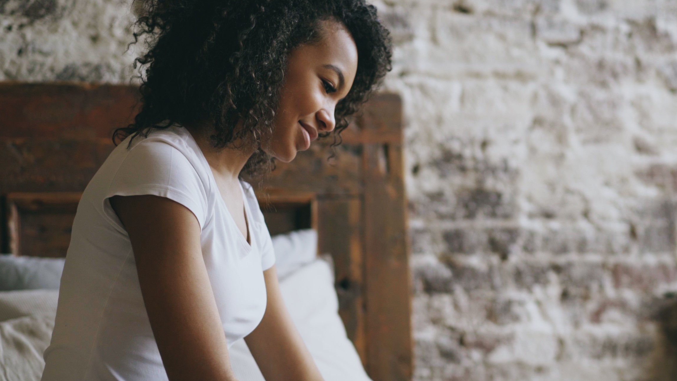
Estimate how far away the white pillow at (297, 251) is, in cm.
215.0
